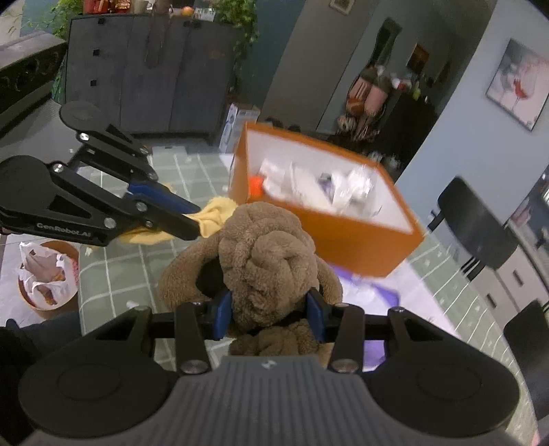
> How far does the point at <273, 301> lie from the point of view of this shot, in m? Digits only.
0.11
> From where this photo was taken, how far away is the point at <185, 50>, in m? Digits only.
1.24
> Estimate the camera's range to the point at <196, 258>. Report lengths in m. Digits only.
0.14
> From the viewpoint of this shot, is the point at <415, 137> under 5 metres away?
Yes
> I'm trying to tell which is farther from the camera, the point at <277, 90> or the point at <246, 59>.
point at <277, 90>
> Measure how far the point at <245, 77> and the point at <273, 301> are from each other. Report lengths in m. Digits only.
1.98
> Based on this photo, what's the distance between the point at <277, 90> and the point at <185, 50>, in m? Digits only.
1.03
